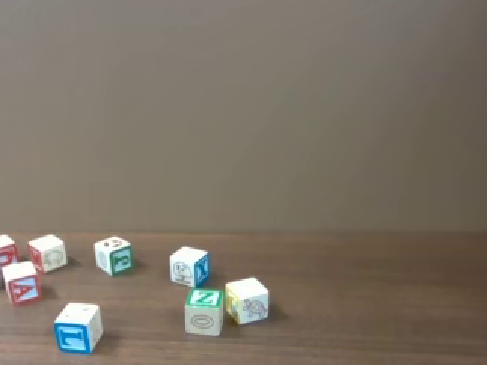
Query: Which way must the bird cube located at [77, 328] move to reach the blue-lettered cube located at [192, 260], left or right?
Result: right
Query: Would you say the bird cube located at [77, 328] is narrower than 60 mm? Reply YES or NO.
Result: YES
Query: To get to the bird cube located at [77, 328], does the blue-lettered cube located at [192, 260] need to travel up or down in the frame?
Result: down
